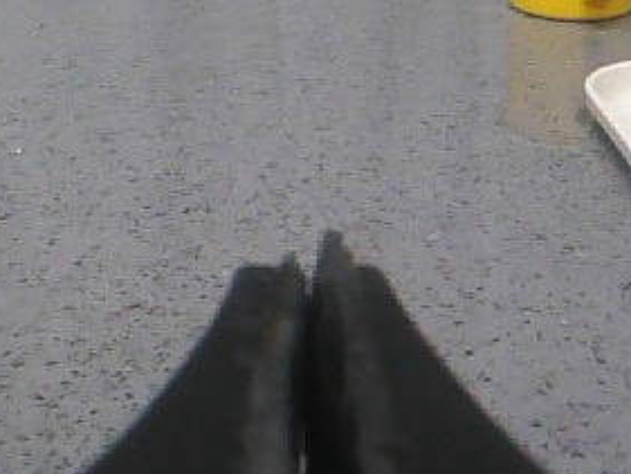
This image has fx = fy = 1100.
How far is the surface at (335, 86) from me, looking through this camera? Answer: 46.6 cm.
Find the distance between the surface at (351, 61) and the camera. Answer: 49.6 cm.
How far is the surface at (517, 407) from where the picture was taken? Answer: 26.8 cm.
How far is the surface at (259, 97) located from the surface at (517, 407)? Answer: 22.4 cm.
Verify: the surface at (203, 176) has smaller depth from the camera than the surface at (259, 97). Answer: Yes.
Report the point-to-point distance between the surface at (335, 86) and the surface at (171, 187). Answer: 11.3 cm.
